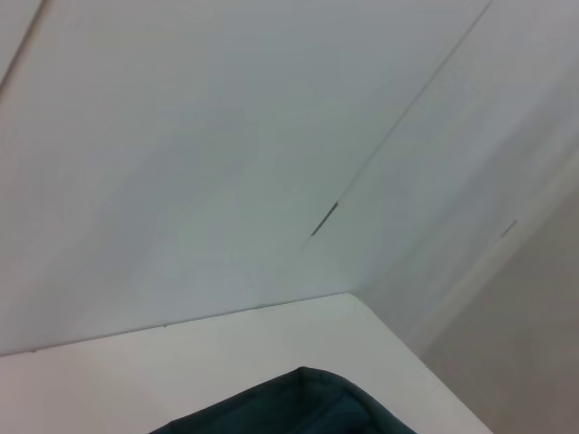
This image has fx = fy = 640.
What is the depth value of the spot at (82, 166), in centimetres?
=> Roughly 35.2 centimetres.
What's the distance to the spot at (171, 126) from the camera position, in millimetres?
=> 377 millimetres.
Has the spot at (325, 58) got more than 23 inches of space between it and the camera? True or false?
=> false
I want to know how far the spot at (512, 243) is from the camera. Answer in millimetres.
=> 1429 millimetres.
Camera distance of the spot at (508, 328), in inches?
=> The depth is 62.6 inches.
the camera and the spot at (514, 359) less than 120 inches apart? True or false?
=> true
